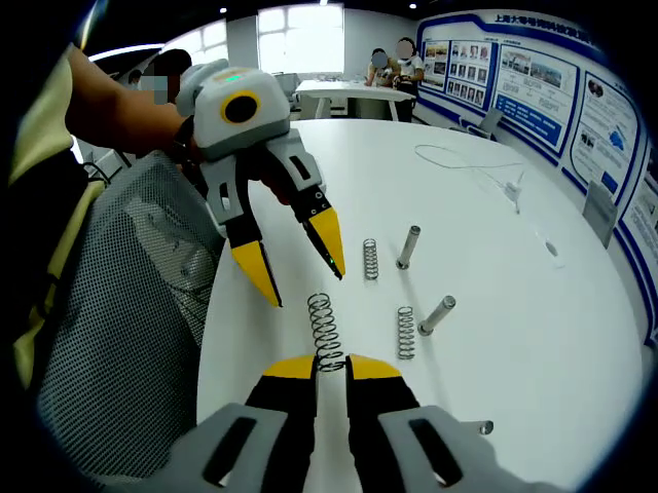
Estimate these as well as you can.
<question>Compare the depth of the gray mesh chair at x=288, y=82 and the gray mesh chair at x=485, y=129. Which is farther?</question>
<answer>gray mesh chair at x=288, y=82</answer>
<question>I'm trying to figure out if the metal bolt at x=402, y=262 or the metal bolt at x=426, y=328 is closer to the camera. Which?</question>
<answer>metal bolt at x=426, y=328</answer>
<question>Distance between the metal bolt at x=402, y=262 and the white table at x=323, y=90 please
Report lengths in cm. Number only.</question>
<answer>206.5</answer>
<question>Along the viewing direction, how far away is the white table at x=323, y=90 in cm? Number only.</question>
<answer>161.1</answer>
